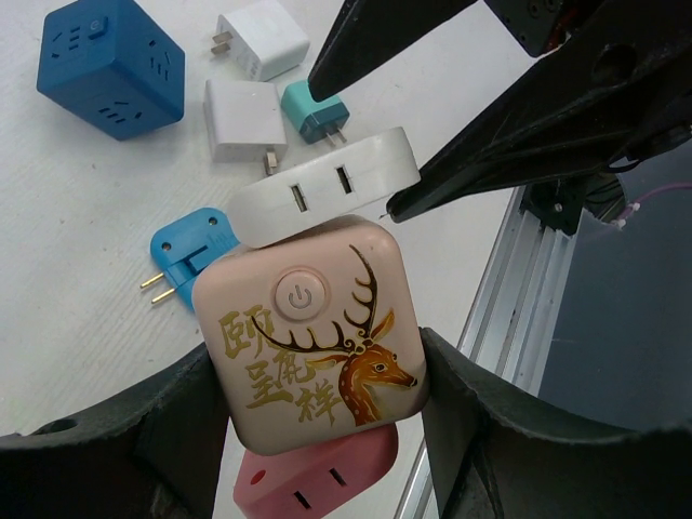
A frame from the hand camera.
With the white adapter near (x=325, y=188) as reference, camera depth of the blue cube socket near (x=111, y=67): farther.
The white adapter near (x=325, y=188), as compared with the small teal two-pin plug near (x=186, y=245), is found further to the right in the image.
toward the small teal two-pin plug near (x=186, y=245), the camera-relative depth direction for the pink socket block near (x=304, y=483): farther
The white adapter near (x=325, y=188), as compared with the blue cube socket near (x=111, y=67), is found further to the right in the image.
